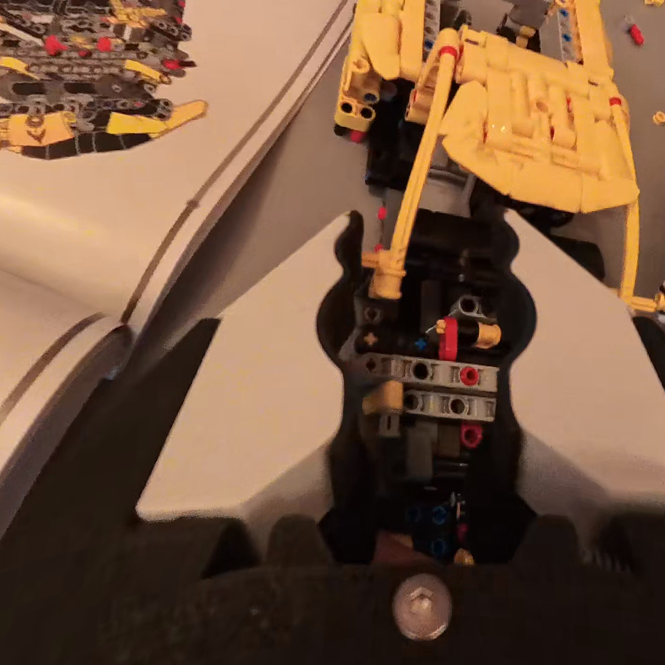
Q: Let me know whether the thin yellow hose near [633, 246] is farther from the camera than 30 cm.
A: no
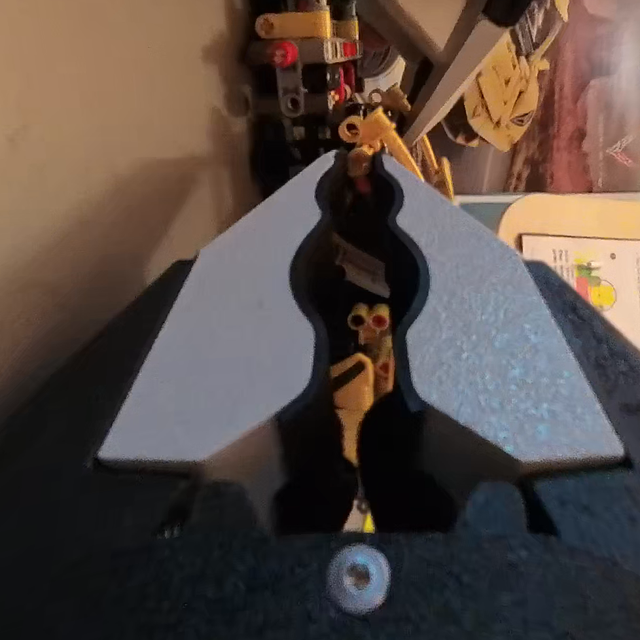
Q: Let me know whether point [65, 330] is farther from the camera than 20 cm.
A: no
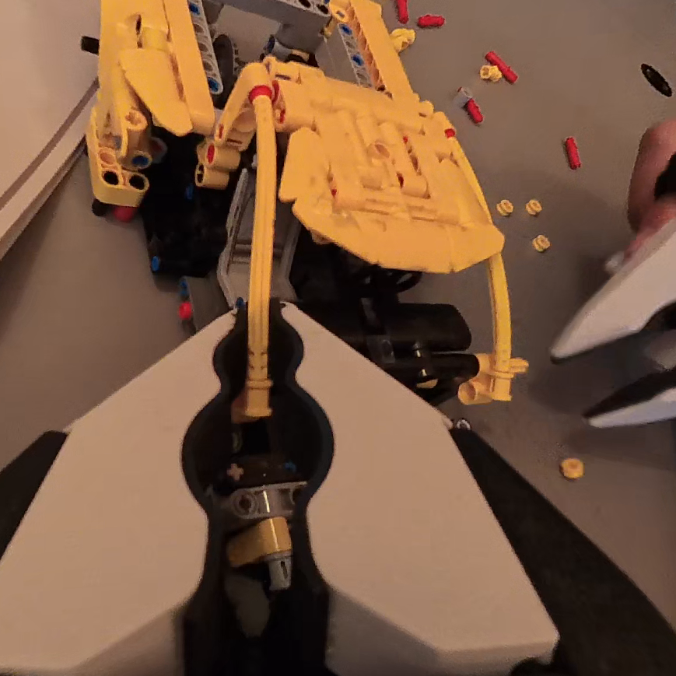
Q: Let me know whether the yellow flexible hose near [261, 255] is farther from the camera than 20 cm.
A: no
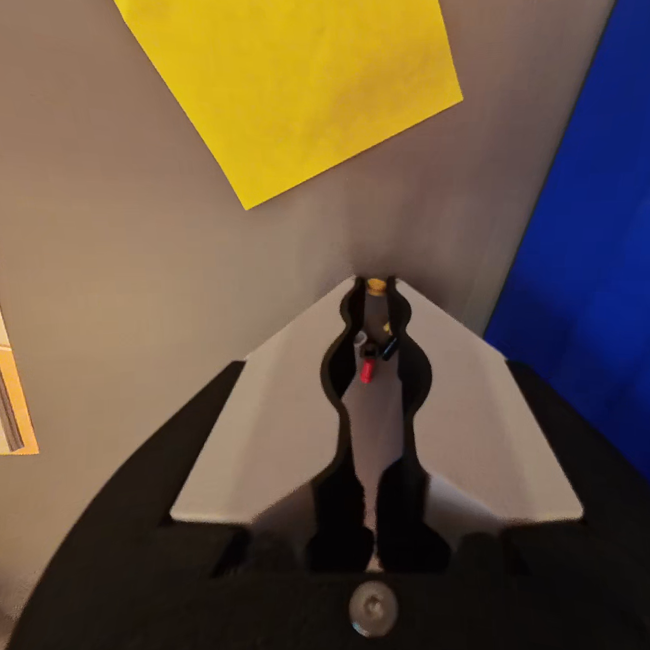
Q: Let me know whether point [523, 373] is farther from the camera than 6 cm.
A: yes
